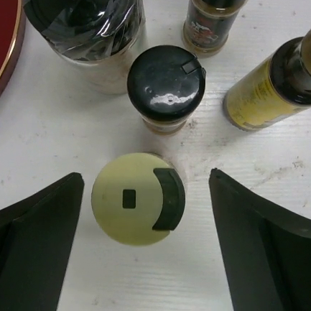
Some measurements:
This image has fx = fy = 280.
How big is the sideways gap from the hand to the tan-capped yellow bottle seen at column 283, row 84, and which way? I need it in centimetres.
It's 7.0 centimetres to the right.
How big is the sideways gap from the hand to the wrapped black-topped bottle seen at column 84, row 9, and which way? I need it in centimetres.
It's 3.1 centimetres to the left.
How big is the sideways gap from the hand to the black-capped bottle seen at column 166, row 89, and which way? I need it in centimetres.
It's 1.1 centimetres to the right.
What is the projected distance from the fingertips to the wrapped black-topped bottle seen at column 84, row 9 along the approach direction? I need it in centimetres.
Close to 6.2 centimetres.
